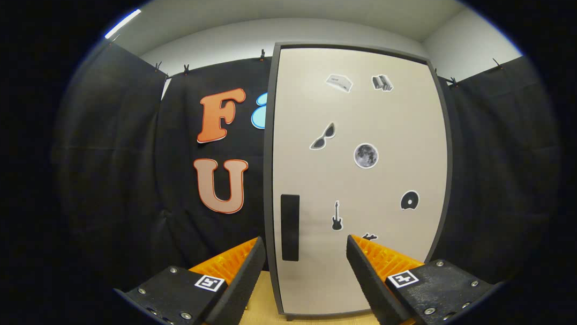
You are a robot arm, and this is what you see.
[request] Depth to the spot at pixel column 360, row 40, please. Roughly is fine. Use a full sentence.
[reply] The spot at pixel column 360, row 40 sits 88cm from the camera.
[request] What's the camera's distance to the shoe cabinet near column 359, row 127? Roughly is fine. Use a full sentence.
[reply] In this image, the depth of the shoe cabinet near column 359, row 127 is roughly 27cm.
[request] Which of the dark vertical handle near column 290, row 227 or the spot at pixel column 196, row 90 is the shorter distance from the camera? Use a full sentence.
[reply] Between the dark vertical handle near column 290, row 227 and the spot at pixel column 196, row 90, the one that comes first in depth is the dark vertical handle near column 290, row 227.
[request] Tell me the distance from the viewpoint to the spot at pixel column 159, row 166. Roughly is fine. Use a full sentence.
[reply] Along the camera's viewing axis, the spot at pixel column 159, row 166 is 75cm out.
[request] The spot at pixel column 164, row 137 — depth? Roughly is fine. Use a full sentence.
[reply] The camera is separated from the spot at pixel column 164, row 137 by 77cm.
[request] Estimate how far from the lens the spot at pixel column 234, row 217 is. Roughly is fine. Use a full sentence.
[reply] The depth at the spot at pixel column 234, row 217 is 74cm.
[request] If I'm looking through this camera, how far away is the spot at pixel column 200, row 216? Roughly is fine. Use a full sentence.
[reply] Seen from the camera, the spot at pixel column 200, row 216 lies at a depth of 75cm.
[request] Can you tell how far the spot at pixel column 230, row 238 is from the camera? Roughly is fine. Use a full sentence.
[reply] In camera coordinates, the spot at pixel column 230, row 238 has a depth of 74cm.
